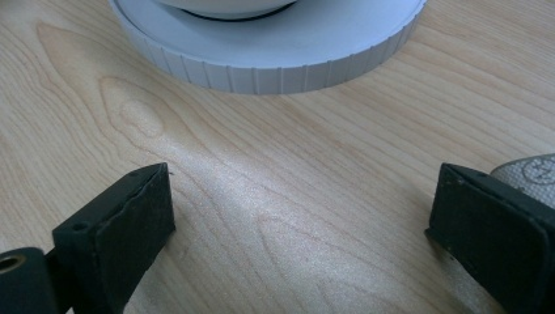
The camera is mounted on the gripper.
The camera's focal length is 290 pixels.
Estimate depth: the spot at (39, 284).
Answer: 4.8 centimetres, roughly.
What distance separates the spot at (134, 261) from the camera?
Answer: That's 6.6 centimetres.
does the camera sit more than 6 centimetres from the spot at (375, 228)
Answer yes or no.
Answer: Yes
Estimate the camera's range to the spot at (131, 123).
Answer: Somewhere near 11.7 centimetres.
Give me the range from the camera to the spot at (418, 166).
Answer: Roughly 10.7 centimetres.
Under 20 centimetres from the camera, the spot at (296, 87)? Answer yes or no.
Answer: Yes
